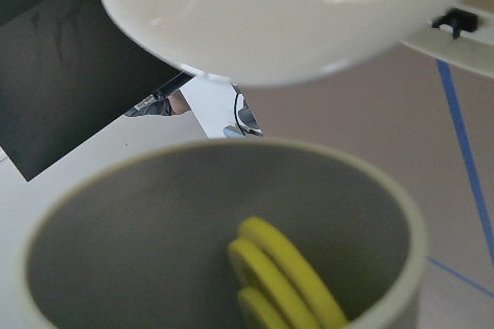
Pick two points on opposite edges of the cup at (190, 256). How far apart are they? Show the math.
Real span ≈ 8.4 cm
Endpoints: (21, 256), (425, 256)
Span in pixels = 425 - 21 = 404 px
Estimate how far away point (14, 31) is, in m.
0.718
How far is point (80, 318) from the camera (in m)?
0.120
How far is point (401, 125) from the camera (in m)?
0.480
